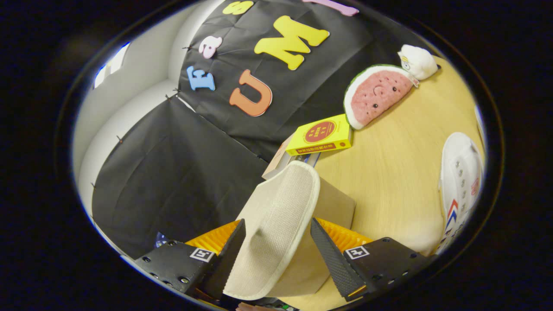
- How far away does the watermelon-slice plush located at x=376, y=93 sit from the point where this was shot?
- Roughly 28.9 cm
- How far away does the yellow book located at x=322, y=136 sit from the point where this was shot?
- Roughly 48.5 cm
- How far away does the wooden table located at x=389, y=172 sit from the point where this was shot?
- Roughly 22.2 cm
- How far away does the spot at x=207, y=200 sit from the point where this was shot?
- Roughly 90.0 cm
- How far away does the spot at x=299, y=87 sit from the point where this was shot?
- Roughly 66.9 cm
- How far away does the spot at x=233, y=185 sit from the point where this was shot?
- Roughly 100.8 cm
